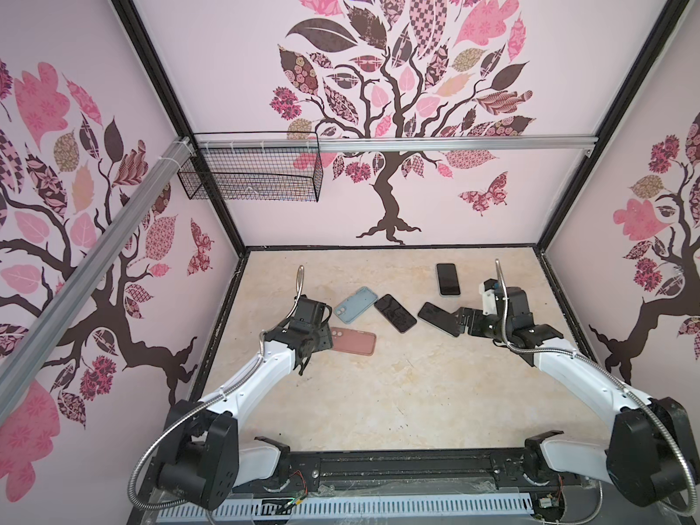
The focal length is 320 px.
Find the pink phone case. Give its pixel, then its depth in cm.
(448, 283), 114.0 cm
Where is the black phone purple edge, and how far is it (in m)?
(401, 323), 1.001 m
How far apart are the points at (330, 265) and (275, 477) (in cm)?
70.2
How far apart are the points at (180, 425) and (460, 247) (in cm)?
103.8
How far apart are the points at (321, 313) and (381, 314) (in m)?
0.349
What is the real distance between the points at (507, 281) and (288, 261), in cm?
80.6
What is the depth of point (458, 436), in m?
0.811
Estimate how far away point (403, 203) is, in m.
1.154
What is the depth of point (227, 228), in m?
1.144
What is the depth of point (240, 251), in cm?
123.2
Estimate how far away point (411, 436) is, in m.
0.811
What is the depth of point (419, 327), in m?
1.010
